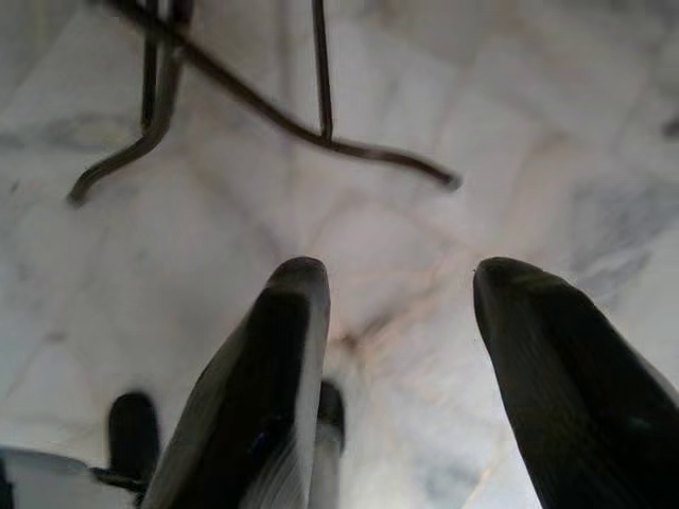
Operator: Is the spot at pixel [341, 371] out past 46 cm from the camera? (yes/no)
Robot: yes
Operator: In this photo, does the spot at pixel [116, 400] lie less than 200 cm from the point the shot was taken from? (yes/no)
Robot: yes
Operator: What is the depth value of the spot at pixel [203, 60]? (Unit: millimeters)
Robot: 400 mm
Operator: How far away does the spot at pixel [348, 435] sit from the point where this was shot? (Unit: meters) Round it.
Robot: 0.62 m
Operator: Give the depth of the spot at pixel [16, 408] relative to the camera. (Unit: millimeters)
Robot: 662 mm
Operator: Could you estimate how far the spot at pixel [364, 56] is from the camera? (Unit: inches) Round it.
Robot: 33 in
